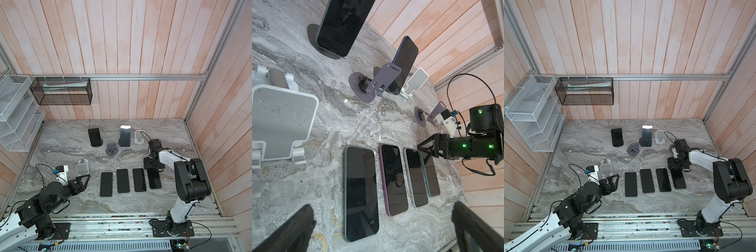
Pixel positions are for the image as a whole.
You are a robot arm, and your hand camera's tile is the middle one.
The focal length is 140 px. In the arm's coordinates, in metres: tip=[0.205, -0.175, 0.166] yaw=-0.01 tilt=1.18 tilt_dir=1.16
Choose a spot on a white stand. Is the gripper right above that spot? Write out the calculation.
White stand: at (278, 118)
Going straight down, the gripper lands at: (300, 218)
Gap right in the image ≈ -0.068 m
Gap up in the image ≈ 0.090 m
Image right, in the arm's axes = (cos(yaw), sin(yaw)) = (cos(-0.01), sin(-0.01)) = (1.000, -0.010)
Image up, in the arm's axes = (-sin(yaw), cos(yaw)) = (0.010, 1.000)
Move = gap right × image right + gap up × image up = -0.068 × (1.000, -0.010) + 0.090 × (0.010, 1.000) = (-0.067, 0.091) m
New position = tip + move = (0.205, -0.175) + (-0.067, 0.091) = (0.138, -0.084) m
Distance to move = √((-0.067)² + 0.091²) = 0.113 m
Lined up (within 0.02 m)? 0.113 ≥ 0.02, so no
